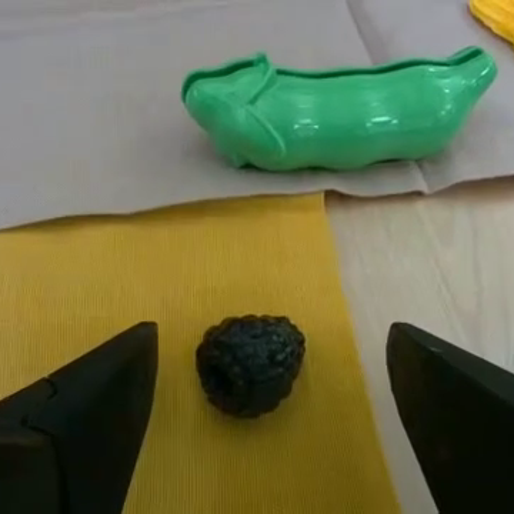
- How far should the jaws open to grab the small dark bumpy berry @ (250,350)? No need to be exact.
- ~24 mm
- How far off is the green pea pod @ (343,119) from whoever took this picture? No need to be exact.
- ~132 mm
